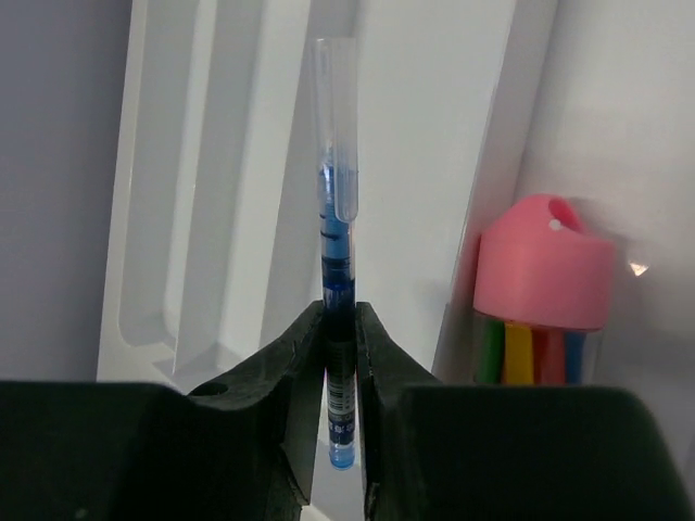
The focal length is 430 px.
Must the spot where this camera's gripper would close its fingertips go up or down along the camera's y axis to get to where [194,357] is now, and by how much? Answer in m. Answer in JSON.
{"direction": "down", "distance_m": 0.049}

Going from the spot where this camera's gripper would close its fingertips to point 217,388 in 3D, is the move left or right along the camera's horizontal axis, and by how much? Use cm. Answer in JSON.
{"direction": "left", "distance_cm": 1.9}

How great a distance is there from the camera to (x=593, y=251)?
12.3 cm

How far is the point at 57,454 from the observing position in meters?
0.03

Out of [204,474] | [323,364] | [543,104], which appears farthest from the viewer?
[543,104]

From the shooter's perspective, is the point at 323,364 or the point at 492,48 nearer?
the point at 323,364

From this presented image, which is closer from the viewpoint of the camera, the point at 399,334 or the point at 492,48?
the point at 492,48

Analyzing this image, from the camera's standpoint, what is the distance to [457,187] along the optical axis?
0.18m

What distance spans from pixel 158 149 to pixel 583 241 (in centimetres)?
29.4

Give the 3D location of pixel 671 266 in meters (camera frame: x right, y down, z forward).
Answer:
(0.101, 0.003, 0.136)

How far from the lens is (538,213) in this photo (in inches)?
5.16

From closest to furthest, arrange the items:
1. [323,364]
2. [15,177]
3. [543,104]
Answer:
[323,364], [543,104], [15,177]

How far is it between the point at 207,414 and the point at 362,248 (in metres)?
0.17

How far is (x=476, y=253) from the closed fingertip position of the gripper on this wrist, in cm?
5.2

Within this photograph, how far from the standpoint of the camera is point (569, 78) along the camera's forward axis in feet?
0.51

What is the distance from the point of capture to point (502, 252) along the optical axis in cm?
13.5

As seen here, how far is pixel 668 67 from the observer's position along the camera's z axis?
136 millimetres

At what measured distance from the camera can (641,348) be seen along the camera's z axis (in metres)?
0.14

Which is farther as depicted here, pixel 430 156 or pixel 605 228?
pixel 430 156

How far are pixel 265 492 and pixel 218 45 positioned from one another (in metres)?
0.27

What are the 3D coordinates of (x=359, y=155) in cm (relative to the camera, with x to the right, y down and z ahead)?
(0.2, -5.1, 21.6)

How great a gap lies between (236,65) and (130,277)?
17.4 cm

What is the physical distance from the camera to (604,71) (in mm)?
148

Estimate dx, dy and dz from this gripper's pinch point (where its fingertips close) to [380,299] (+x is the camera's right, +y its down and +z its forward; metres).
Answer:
(0.017, 0.001, 0.060)

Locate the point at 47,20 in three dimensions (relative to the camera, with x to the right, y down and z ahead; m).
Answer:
(-0.275, -0.211, 0.375)

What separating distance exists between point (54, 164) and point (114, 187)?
60mm
